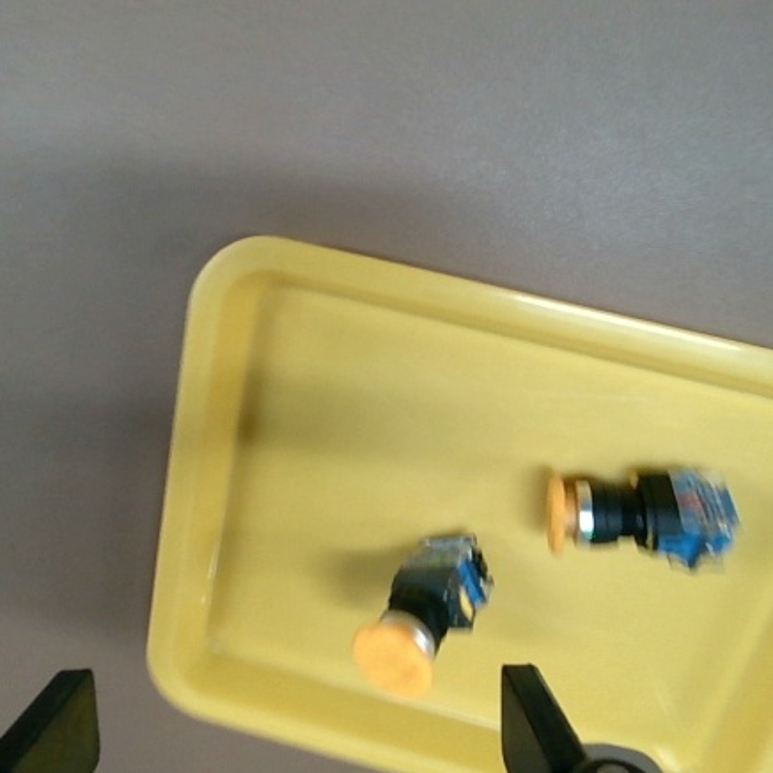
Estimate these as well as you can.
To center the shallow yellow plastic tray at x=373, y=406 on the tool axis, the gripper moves 2.7 centimetres to the right and 5.0 centimetres up.
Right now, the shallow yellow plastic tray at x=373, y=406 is 18.9 centimetres from the gripper tips.
